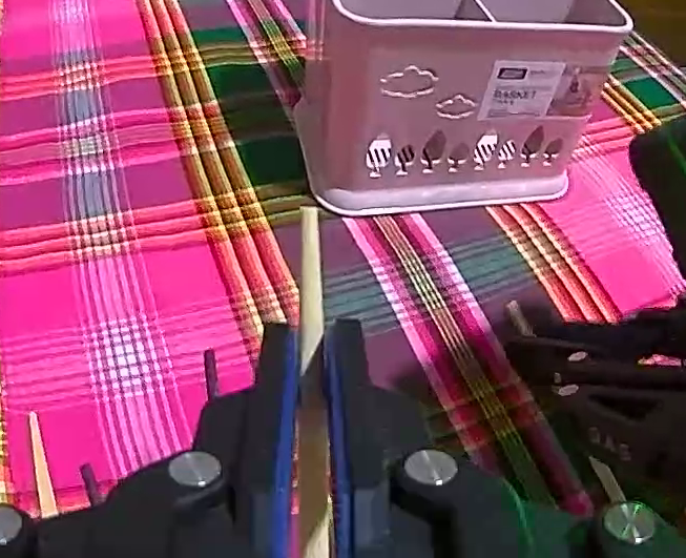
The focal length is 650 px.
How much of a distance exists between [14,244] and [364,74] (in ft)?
0.599

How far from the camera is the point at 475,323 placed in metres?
0.290

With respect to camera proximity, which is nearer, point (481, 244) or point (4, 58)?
point (481, 244)

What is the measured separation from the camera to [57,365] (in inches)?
9.78

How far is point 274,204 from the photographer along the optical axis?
32.1 cm

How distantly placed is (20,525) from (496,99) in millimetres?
268

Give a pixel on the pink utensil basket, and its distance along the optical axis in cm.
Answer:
(454, 83), 27.3 cm

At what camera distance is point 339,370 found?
10.6 centimetres

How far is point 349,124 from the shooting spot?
0.286m

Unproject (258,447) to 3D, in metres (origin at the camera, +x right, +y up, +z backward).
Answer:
(-0.012, -0.024, -0.089)

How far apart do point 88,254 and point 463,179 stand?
0.190 m

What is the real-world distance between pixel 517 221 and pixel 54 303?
0.762ft

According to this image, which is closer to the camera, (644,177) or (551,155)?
(644,177)

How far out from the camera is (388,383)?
0.267 metres

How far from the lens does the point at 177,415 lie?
24.6cm

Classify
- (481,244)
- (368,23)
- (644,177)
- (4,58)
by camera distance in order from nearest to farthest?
(644,177), (368,23), (481,244), (4,58)

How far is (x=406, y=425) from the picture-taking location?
0.096m

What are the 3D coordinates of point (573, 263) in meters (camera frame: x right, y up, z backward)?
(0.117, 0.005, -0.316)
